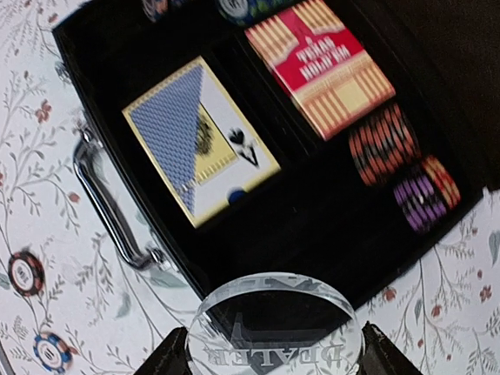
Q: how wide the blue-backed card deck is? Roughly is fine. Use a full sentence.
A: The width of the blue-backed card deck is 64 mm.
Q: how far is it the case at (314, 223) to the blue-backed card deck at (210, 156)
Roughly is fine. Use a full sentence.
A: A string stretched from the case at (314, 223) to the blue-backed card deck at (210, 156) would measure 77 mm.
